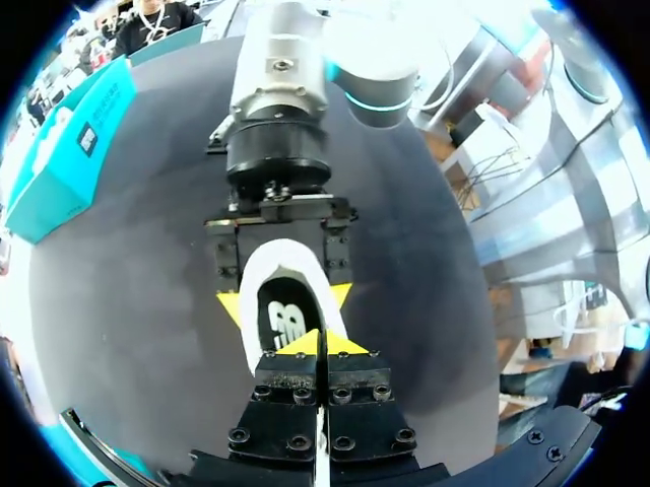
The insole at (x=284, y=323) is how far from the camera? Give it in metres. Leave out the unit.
0.181
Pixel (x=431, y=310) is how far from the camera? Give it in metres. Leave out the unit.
0.263
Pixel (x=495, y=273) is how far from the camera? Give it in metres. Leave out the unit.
0.538
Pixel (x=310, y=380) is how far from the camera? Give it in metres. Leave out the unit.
0.072
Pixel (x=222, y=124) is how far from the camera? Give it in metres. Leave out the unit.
0.175
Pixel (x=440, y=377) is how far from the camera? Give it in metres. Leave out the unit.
0.236
